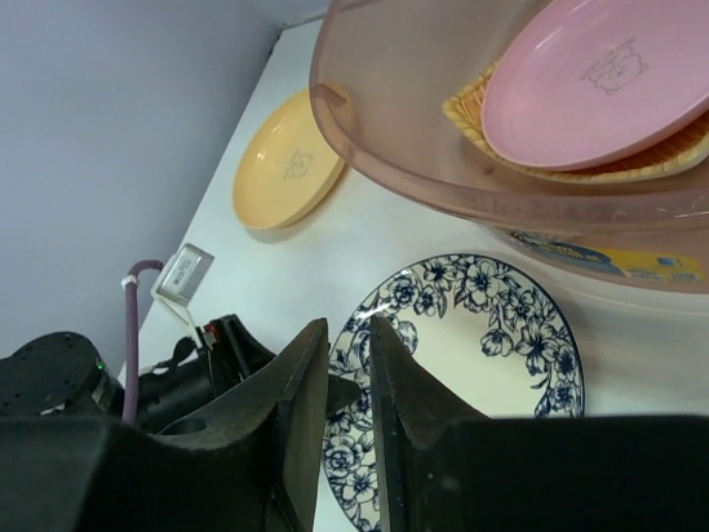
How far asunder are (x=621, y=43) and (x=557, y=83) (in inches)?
1.83

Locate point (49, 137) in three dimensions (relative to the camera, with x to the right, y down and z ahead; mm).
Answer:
(-404, -171, 680)

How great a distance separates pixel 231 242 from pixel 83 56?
33.0 cm

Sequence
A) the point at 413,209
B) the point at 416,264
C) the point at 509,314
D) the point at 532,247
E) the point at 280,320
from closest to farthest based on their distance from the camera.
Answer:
the point at 532,247 → the point at 509,314 → the point at 416,264 → the point at 413,209 → the point at 280,320

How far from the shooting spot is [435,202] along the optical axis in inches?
9.88

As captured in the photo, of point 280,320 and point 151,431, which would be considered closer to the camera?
point 151,431

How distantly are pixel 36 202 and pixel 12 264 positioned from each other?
8.7 centimetres

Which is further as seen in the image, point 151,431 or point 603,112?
point 151,431

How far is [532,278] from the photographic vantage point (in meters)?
0.362

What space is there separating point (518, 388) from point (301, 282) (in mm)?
264

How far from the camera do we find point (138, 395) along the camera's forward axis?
1.164 feet

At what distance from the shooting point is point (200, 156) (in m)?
0.824

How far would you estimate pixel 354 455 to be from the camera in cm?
39.1

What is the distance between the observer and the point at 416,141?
386 mm

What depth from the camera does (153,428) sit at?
35.2 cm

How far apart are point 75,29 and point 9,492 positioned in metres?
0.806

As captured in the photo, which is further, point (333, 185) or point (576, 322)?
point (333, 185)

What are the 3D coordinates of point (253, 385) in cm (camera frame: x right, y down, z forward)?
(-1.9, 2.2, 9.5)

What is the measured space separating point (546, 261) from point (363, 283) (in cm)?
18.7

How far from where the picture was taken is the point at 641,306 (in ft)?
1.010

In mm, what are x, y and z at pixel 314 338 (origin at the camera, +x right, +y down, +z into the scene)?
(-10, 17, 123)

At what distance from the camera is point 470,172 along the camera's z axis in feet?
1.331

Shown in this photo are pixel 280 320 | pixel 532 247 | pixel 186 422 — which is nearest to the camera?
pixel 186 422
